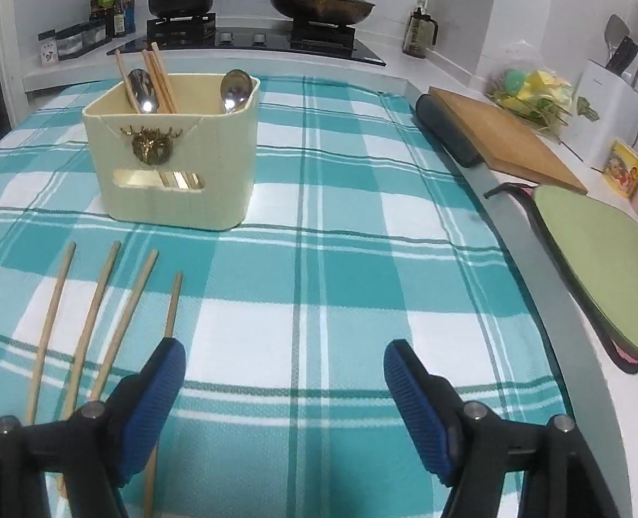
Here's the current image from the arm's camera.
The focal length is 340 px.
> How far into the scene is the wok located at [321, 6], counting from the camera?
696 mm
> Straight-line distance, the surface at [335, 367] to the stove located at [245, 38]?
912 mm
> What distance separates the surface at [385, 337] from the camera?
268 mm
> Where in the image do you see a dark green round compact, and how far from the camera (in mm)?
There isn't a dark green round compact in this view.
